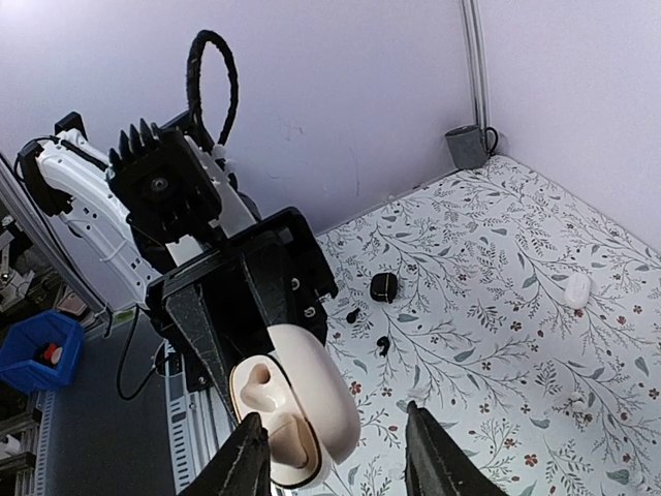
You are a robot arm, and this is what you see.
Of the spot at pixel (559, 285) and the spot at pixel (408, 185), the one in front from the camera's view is the spot at pixel (559, 285).
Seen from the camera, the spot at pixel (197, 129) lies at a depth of 148 mm.
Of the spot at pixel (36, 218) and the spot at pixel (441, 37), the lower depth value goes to the spot at pixel (36, 218).
